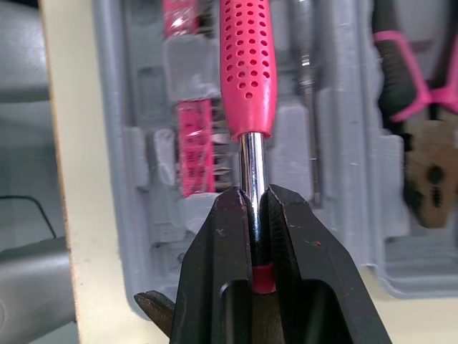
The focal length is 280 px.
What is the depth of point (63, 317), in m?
0.286
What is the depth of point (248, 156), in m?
0.096
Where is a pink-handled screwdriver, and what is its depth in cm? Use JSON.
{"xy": [247, 53], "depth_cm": 10.4}
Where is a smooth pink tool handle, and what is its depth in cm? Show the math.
Pixel: (248, 69)
Opposite edges: (220, 69), (275, 69)
Apparent span = 275 − 220 = 55 px
Physical span ≈ 2.1 cm
Distance = focal length × physical span ÷ apparent span = 280 × 2.1 ÷ 55 = 10.7 cm
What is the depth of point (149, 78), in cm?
14.8
